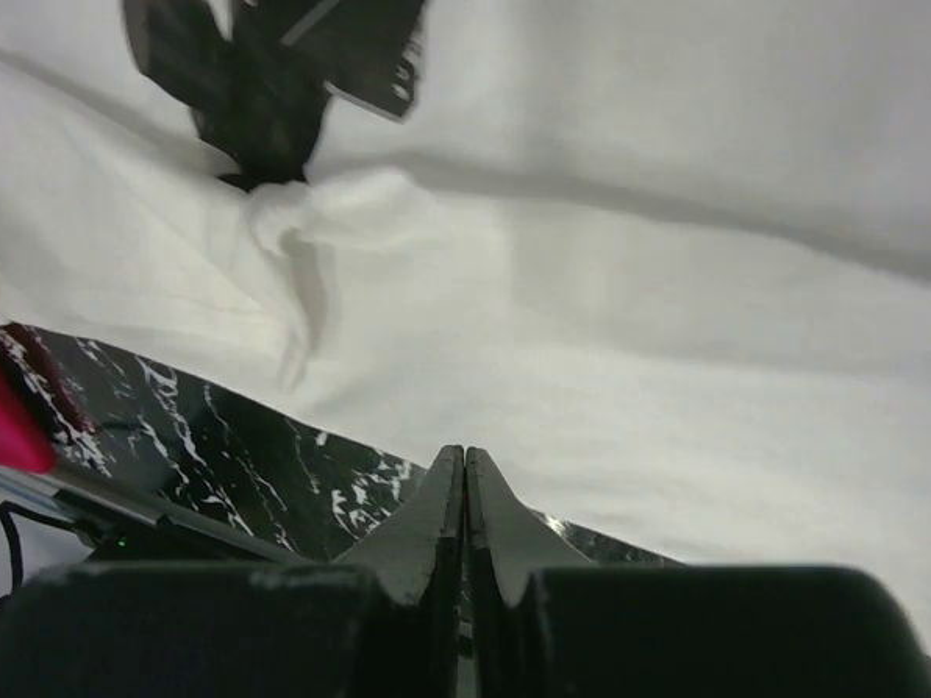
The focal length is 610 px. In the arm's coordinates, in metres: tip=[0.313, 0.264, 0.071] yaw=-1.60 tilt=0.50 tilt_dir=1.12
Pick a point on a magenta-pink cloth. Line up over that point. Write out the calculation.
Magenta-pink cloth: pixel (3, 436)
Going straight down, the gripper lands at: (549, 337)
Offset right in the image ≈ -0.384 m
Offset up in the image ≈ -0.183 m
Image right, in the arm's axes = (cos(yaw), sin(yaw)) = (cos(-1.60), sin(-1.60)) = (-0.029, -1.000)
Image up, in the arm's axes = (-sin(yaw), cos(yaw)) = (1.000, -0.029)
Move = offset right × image right + offset up × image up = -0.384 × (-0.029, -1.000) + (-0.183) × (1.000, -0.029) = (-0.172, 0.389) m
New position = tip + move = (0.313, 0.264) + (-0.172, 0.389) = (0.141, 0.653) m
Length of the move = √((-0.172)² + 0.389²) = 0.425 m
Lined up before moving (within 0.02 m)? 0.425 ≥ 0.02, so no
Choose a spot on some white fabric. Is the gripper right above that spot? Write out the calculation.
White fabric: pixel (645, 261)
Going straight down, the gripper lands at: (549, 337)
Offset right in the image ≈ 0.025 m
Offset up in the image ≈ 0.031 m
Image right, in the arm's axes = (cos(yaw), sin(yaw)) = (cos(-1.60), sin(-1.60)) = (-0.029, -1.000)
Image up, in the arm's axes = (-sin(yaw), cos(yaw)) = (1.000, -0.029)
Move = offset right × image right + offset up × image up = 0.025 × (-0.029, -1.000) + 0.031 × (1.000, -0.029) = (0.030, -0.026) m
New position = tip + move = (0.313, 0.264) + (0.030, -0.026) = (0.343, 0.238) m
Length of the move = √(0.030² + (-0.026)²) = 0.040 m
Lined up (within 0.02 m)? 0.040 ≥ 0.02, so no
